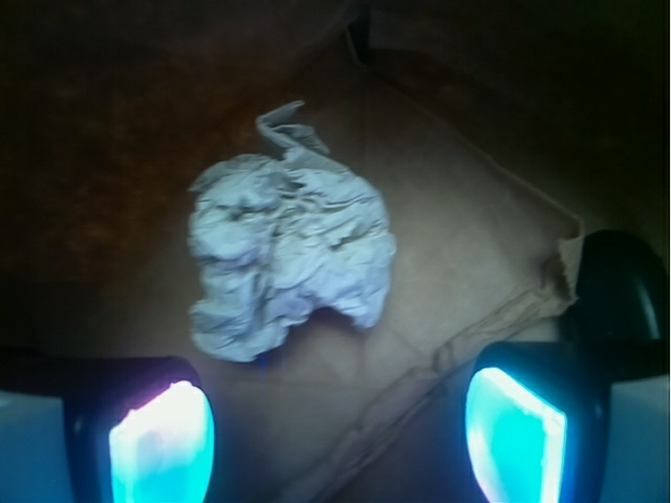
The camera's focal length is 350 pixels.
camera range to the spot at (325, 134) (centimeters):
11.2
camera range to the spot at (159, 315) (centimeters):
11.2
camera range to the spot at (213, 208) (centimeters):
7.7
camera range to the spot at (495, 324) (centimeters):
10.0
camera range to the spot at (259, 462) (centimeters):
10.3
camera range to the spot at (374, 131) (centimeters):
11.2
